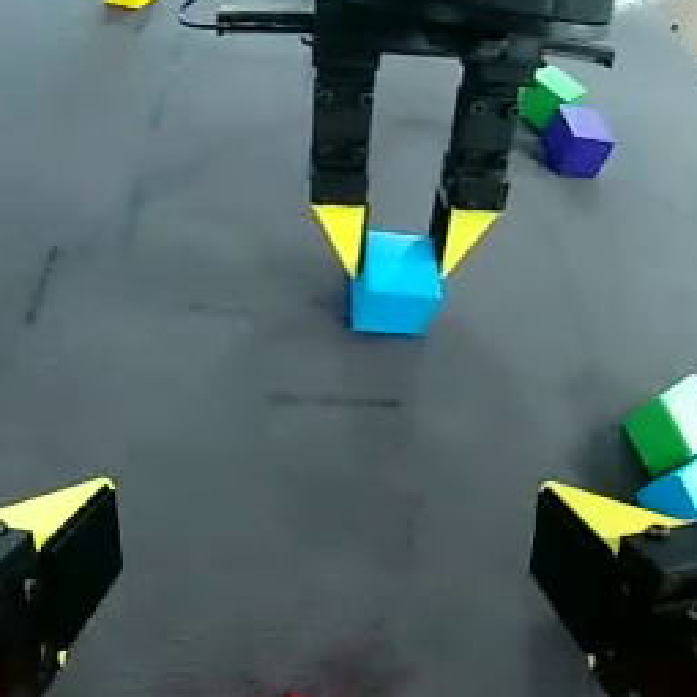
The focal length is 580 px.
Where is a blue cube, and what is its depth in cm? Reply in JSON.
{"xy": [397, 288], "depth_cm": 21.9}
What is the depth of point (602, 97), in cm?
38.2
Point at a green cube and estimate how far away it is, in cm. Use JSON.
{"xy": [671, 430], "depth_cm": 20.3}
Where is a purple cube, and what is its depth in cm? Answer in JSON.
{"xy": [575, 143], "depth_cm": 29.8}
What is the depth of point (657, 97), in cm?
40.1
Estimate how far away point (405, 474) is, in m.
0.207
